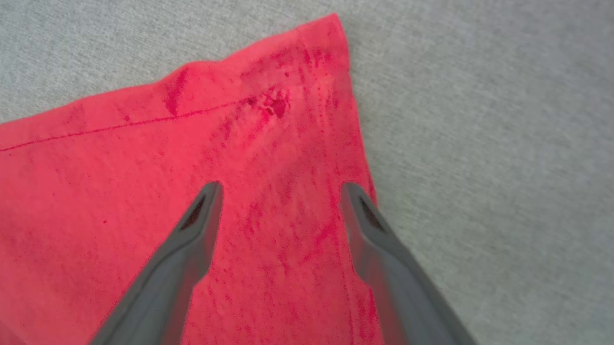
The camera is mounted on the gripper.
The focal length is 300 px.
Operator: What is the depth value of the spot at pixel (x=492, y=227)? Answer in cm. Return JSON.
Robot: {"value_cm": 14.8}
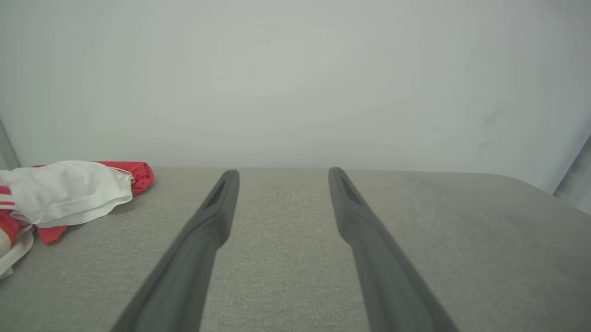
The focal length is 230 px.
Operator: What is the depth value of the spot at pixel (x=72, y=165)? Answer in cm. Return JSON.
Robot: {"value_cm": 28.7}
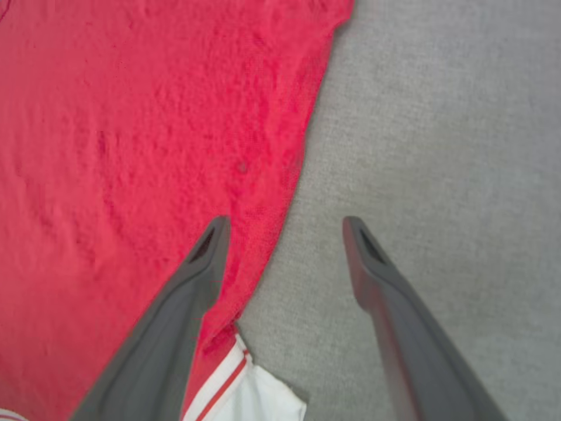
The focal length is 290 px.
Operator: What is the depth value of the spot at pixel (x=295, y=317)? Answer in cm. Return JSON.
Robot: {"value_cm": 18.4}
